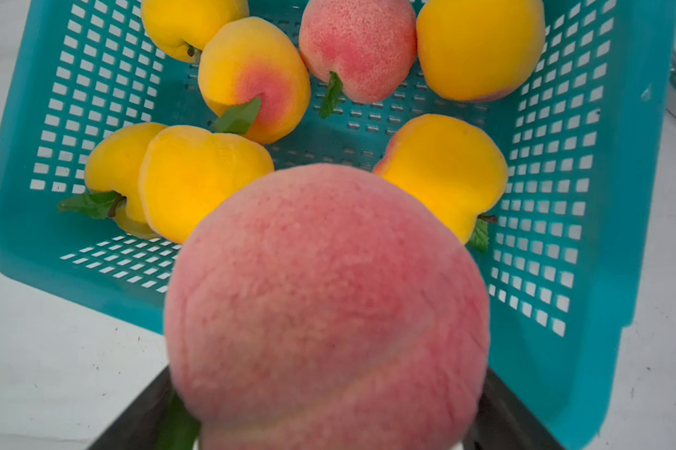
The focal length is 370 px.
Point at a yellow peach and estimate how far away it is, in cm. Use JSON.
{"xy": [250, 64], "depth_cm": 23.4}
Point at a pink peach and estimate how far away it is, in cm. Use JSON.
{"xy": [327, 303], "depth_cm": 6.8}
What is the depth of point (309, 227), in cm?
7.5
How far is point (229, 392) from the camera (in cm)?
6.8
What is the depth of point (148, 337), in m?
0.315
